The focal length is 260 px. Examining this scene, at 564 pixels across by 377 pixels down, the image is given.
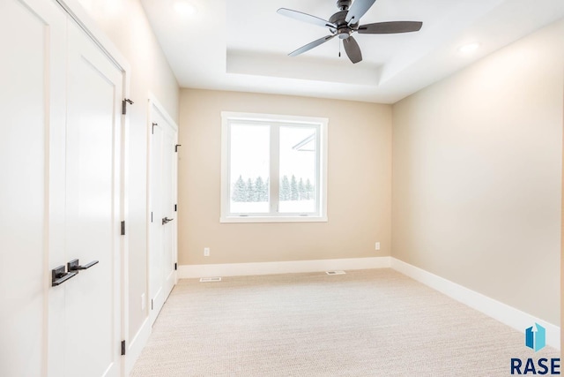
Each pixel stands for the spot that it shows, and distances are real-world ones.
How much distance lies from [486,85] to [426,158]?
3.67 feet

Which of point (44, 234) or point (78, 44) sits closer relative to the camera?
point (44, 234)

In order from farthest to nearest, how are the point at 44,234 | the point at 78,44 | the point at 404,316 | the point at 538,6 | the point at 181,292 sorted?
the point at 181,292 → the point at 404,316 → the point at 538,6 → the point at 78,44 → the point at 44,234

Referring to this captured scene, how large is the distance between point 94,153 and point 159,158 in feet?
4.55

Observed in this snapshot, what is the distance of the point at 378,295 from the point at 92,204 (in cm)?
312

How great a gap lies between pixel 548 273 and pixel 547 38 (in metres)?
2.01

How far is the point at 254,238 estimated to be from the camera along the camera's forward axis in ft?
13.0

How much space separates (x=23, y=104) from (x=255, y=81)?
2.91 meters

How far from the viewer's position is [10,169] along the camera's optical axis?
2.81 ft

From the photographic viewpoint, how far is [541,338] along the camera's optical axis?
86.9 inches

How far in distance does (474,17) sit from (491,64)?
760 mm

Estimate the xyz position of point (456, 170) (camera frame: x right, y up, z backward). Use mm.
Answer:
(2120, 215, -3168)

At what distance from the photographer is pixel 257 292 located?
3266mm

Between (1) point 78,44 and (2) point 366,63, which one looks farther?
(2) point 366,63

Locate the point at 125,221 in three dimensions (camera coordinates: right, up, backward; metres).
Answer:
(-1.06, -0.22, -1.76)

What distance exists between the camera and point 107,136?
1.54 m

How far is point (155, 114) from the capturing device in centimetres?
253

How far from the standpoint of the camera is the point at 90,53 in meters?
1.33

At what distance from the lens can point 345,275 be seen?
396 centimetres

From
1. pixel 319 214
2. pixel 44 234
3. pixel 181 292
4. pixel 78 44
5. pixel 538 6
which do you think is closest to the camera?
pixel 44 234

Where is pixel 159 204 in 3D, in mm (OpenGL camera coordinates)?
(-1303, -169, -2777)

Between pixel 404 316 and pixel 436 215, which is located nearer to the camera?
pixel 404 316

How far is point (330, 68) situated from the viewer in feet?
11.7
